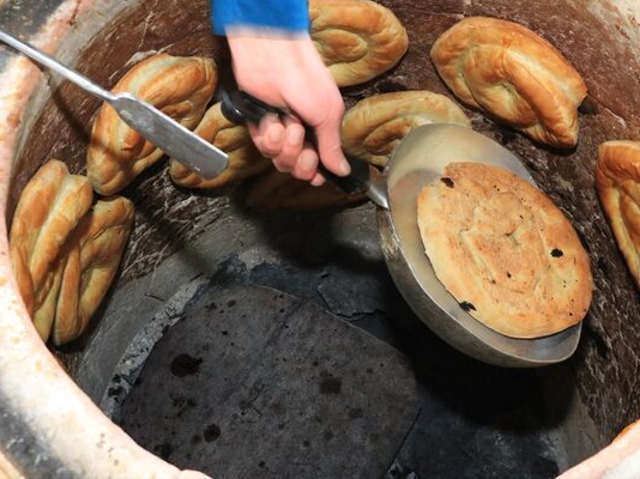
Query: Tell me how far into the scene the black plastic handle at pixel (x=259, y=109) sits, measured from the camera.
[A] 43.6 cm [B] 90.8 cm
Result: B
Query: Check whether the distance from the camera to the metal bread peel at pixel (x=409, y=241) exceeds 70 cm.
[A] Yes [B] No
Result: A
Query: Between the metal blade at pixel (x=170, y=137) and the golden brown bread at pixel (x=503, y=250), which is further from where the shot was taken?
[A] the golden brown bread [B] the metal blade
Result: A
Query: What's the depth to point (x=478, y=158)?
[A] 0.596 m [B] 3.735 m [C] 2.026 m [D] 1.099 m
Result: D
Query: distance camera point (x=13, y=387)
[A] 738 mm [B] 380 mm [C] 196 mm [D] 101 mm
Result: A
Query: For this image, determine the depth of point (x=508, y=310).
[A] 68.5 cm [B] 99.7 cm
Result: B
